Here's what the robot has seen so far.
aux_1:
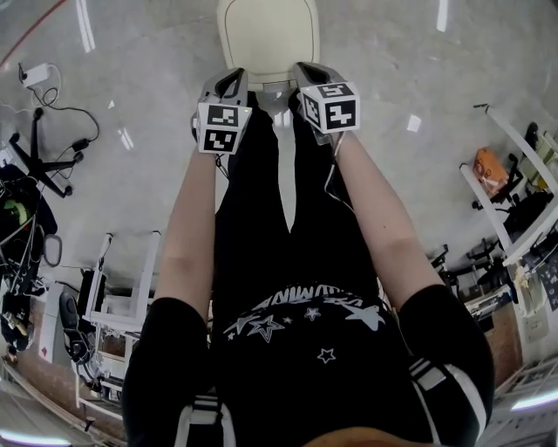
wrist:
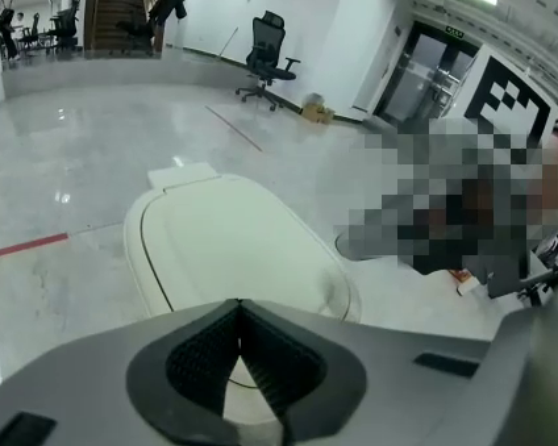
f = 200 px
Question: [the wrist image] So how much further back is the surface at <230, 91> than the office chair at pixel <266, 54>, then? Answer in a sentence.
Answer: Depth difference is 0.37 m.

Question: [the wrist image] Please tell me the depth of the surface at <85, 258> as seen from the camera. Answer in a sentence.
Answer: It's about 0.41 m away.

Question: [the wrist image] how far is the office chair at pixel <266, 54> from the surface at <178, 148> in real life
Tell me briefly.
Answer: Estimated: 2.02 m.

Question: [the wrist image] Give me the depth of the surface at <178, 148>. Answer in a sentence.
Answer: The camera is 0.97 m from the surface at <178, 148>.

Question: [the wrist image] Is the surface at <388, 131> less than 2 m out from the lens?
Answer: No

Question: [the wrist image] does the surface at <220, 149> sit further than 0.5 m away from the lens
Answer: Yes

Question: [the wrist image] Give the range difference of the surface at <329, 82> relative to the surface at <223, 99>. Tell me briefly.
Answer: Around 0.51 m, I think.

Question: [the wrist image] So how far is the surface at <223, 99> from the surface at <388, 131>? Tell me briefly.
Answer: About 3.51 m apart.

